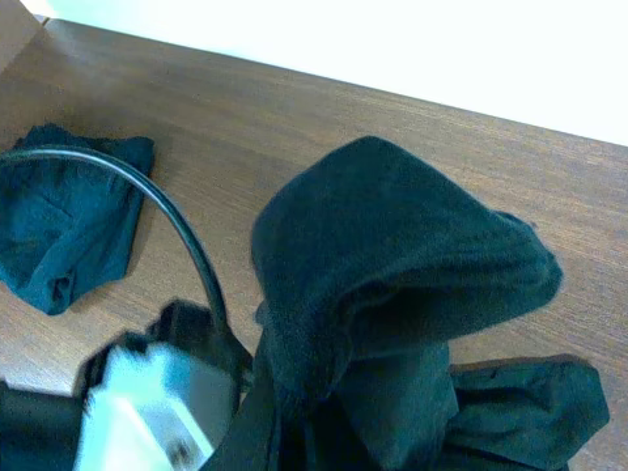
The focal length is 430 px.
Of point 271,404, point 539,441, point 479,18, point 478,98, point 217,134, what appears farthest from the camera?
point 217,134

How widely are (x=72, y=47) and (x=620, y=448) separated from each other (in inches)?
38.42

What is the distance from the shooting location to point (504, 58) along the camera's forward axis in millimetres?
460

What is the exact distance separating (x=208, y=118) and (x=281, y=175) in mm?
165

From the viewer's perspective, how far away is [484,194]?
49.4 cm

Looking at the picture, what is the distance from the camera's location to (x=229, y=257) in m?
0.519

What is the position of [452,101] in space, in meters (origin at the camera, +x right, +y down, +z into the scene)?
(0.175, -0.171, 0.549)

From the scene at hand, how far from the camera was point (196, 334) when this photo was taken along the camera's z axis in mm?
183

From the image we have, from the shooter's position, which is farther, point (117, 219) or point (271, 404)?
point (117, 219)

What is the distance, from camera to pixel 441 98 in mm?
552

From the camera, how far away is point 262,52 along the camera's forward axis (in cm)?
63.3

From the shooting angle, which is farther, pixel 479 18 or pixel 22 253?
pixel 22 253

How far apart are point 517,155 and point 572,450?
30.9cm

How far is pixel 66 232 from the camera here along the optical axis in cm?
52.4

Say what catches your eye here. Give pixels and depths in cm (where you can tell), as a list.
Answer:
- navy garment (60, 228): 56.8 cm
- black cable (170, 216)

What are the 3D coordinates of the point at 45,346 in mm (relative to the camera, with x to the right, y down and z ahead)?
(-338, 139, 512)

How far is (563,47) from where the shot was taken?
42.1 cm

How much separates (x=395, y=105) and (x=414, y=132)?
5.2cm
